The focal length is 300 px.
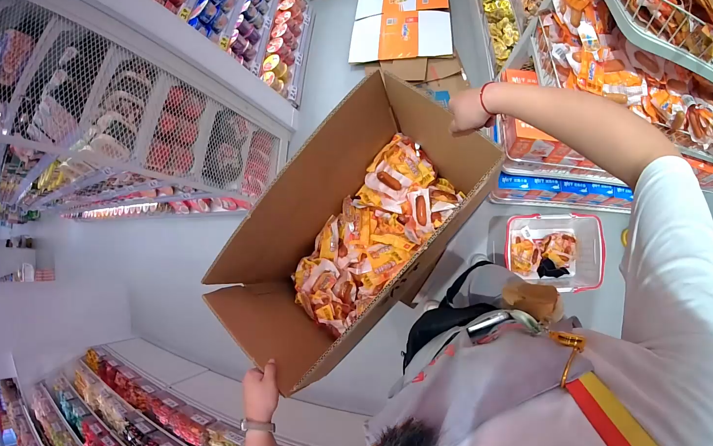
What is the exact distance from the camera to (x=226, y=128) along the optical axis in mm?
1182

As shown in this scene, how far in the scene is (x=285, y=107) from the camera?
1.571 meters

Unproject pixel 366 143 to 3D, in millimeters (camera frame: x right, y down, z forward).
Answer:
(22, -177, 654)

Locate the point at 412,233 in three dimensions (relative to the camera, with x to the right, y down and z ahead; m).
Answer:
(0.136, 0.026, 0.726)

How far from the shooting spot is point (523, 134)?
672 mm

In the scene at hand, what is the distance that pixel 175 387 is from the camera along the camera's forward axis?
1.428m

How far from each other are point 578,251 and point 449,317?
1023 mm

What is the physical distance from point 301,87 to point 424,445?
182.2 cm

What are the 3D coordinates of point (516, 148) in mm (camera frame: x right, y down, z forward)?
(455, -220, 758)

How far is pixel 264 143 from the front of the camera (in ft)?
4.849

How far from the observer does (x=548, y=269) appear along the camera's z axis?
3.813 feet

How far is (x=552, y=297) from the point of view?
44.5cm

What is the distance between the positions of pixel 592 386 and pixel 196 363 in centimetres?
239.1

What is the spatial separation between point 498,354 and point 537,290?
281 millimetres

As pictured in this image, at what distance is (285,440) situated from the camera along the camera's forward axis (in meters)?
1.115

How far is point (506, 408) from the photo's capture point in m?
0.185
